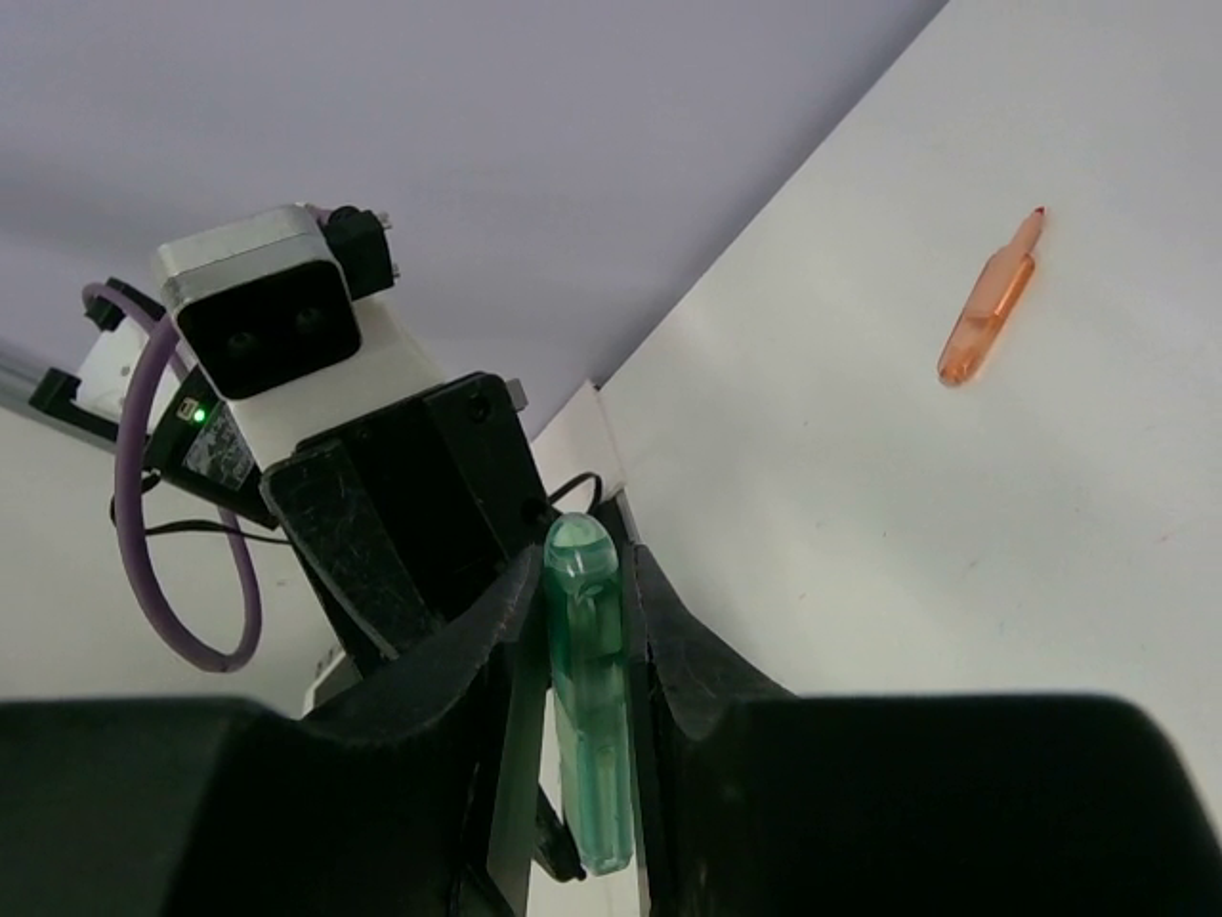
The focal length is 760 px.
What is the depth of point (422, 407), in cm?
21.2
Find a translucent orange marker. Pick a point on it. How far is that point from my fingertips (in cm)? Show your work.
Where the fingertips would meet: at (588, 561), depth ≈ 14.9 cm
Translucent orange marker: at (1007, 272), depth ≈ 42.9 cm
Ahead = object depth − fingertip depth = 42.9 − 14.9 = 28.0 cm
Right of the fingertips ≈ 23.0 cm
Down from the fingertips ≈ -12.9 cm
Distance = √(ahead² + right² + down²) = √(28.0² + 23.0² + (-12.9)²) = 38.5 cm
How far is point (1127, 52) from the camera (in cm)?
44.7
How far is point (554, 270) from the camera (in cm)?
73.0
